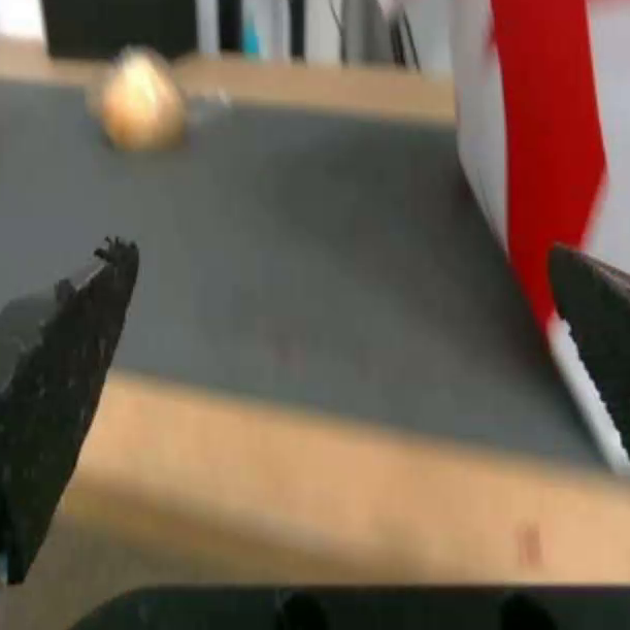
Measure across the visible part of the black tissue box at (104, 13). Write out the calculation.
Real size ≈ 22.6 cm
Edge pixels: (42, 13), (196, 13)
Size in pixels = 196 − 42 = 154 px
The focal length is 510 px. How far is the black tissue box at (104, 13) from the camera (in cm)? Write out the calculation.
Depth = focal length × real size / size in pixels = 510 × 22.6 / 154 = 74.8 cm
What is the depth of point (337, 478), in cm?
20.7
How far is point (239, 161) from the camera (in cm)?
46.1
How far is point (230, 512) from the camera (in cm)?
19.9
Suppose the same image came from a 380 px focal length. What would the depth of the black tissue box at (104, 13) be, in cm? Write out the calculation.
Depth = focal length × real size / size in pixels = 380 × 22.6 / 154 = 55.8 cm
